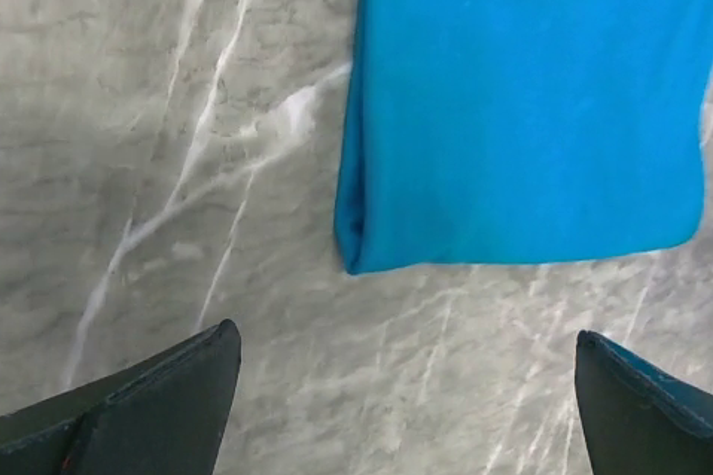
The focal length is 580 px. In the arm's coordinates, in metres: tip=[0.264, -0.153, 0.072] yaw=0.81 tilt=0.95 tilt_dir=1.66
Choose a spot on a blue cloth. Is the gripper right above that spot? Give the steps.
Blue cloth: pixel (535, 48)
Going straight down, the gripper lands at: (282, 291)
Gap right in the picture ≈ 0.103 m
Gap up in the picture ≈ 0.085 m
Picture right, in the arm's axes = (cos(yaw), sin(yaw)) = (cos(0.81), sin(0.81)) = (0.689, 0.724)
Picture up, in the arm's axes = (-sin(yaw), cos(yaw)) = (-0.724, 0.689)
Move = gap right × picture right + gap up × picture up = 0.103 × (0.689, 0.724) + 0.085 × (-0.724, 0.689) = (0.009, 0.133) m
Target = tip + move = (0.264, -0.153) + (0.009, 0.133) = (0.273, -0.020) m
Distance to move = √(0.009² + 0.133²) = 0.133 m
Lined up (within 0.02 m)? 0.133 ≥ 0.02, so no
